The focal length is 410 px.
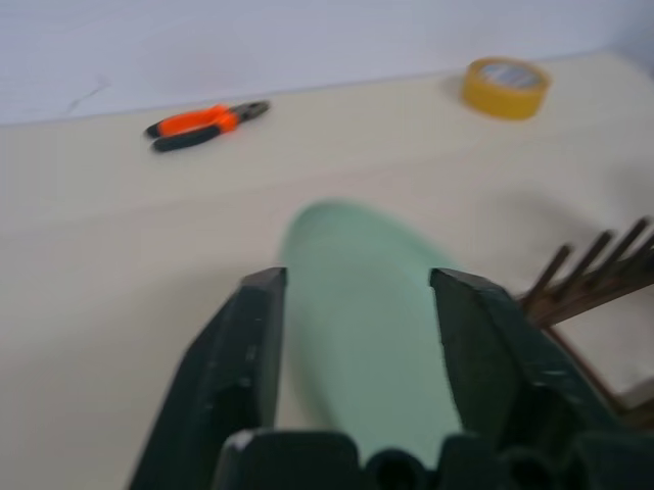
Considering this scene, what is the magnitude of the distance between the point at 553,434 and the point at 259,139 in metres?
0.441

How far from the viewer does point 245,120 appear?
48.5 cm

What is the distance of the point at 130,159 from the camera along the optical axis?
1.412ft

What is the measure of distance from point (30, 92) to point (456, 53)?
0.557m

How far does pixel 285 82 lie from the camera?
1.767 feet

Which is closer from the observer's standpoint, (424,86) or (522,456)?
(522,456)

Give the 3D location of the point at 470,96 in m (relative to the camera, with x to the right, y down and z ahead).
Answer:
(0.194, -0.204, 0.541)

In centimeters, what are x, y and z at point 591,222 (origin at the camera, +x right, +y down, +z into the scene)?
(26.5, -2.5, 40.0)

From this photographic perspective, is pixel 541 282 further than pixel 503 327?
Yes

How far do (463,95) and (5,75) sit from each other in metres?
0.550

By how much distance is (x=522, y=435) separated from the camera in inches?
3.00

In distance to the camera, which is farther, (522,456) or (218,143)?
(218,143)

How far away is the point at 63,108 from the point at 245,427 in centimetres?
53.1

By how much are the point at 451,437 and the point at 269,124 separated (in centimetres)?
47.0

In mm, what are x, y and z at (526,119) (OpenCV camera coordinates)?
(263, -169, 528)

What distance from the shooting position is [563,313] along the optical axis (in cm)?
31.8

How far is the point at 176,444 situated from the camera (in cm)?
6.2

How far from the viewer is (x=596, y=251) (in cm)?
32.7

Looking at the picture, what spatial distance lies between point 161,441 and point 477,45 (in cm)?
67.6

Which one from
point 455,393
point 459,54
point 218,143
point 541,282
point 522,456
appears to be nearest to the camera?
point 522,456

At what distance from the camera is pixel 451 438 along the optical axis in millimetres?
62

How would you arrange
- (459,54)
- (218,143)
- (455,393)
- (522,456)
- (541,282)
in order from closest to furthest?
(522,456)
(455,393)
(541,282)
(218,143)
(459,54)

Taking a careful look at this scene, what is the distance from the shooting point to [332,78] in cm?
55.7
